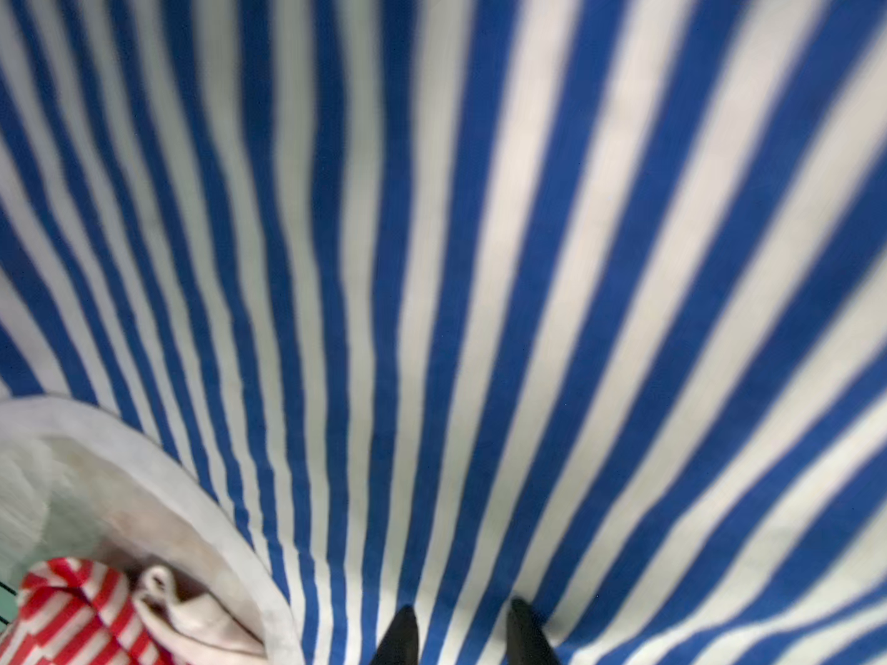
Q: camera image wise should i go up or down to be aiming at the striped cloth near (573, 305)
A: up
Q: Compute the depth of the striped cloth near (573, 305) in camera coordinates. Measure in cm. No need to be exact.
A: 5
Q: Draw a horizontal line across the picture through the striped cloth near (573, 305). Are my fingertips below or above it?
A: below
